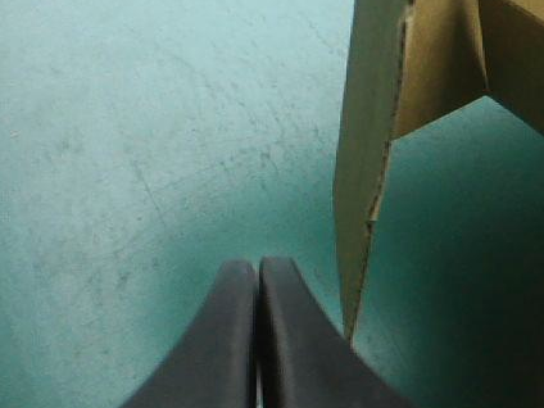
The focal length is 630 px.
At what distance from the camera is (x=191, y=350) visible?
3.39 inches

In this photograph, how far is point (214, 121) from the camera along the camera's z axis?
1.270ft

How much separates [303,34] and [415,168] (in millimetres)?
120

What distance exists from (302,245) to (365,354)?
6.7 cm

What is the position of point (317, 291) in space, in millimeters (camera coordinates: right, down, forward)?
(25, 49, 364)

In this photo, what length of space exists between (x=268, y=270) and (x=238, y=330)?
0.073 feet

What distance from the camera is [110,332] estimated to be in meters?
0.325

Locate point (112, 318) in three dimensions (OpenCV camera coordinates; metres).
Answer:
(-0.081, 0.058, 0.327)

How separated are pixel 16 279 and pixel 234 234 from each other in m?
0.116

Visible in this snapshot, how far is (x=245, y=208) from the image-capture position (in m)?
0.371

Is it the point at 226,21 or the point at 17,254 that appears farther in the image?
the point at 226,21

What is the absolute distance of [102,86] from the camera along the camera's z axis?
1.230 ft

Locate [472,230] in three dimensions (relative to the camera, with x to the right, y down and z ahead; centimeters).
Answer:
(12.6, 1.6, 40.9)

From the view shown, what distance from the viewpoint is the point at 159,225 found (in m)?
0.353

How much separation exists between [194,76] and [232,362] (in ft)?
1.085

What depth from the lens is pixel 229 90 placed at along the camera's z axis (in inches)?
15.69

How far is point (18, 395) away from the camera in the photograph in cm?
30.3

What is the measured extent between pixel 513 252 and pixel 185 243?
0.208 meters

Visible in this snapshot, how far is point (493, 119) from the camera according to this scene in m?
0.449
